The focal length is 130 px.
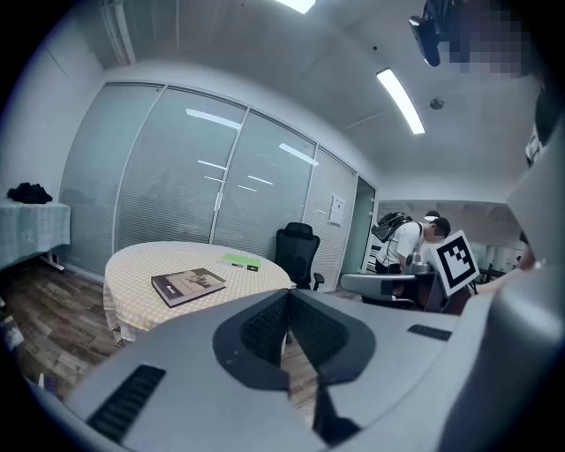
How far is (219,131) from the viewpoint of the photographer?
1199 millimetres

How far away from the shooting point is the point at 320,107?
1.761 meters

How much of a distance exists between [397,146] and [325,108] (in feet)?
6.267

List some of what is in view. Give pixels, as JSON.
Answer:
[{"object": "glass wall", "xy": [222, 167]}, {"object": "ceiling strip lights", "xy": [398, 100]}]

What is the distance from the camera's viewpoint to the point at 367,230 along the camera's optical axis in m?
2.838

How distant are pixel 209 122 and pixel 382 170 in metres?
3.774

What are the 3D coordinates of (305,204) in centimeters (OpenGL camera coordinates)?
(28.8, 30.0, -181.9)

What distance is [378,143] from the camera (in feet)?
7.867

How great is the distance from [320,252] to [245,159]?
1701 millimetres

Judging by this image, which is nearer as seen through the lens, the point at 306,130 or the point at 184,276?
the point at 184,276

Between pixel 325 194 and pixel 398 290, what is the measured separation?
79.02 inches

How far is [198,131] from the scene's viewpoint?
1091 mm

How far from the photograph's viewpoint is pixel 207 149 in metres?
1.171

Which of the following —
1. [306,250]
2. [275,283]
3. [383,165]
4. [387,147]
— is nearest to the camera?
[275,283]

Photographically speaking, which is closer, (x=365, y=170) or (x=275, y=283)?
(x=275, y=283)

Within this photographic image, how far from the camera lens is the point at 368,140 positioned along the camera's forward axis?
93.71 inches

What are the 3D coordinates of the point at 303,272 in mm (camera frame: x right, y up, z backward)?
(216, -529, -1460)

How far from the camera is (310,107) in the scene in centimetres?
172.6
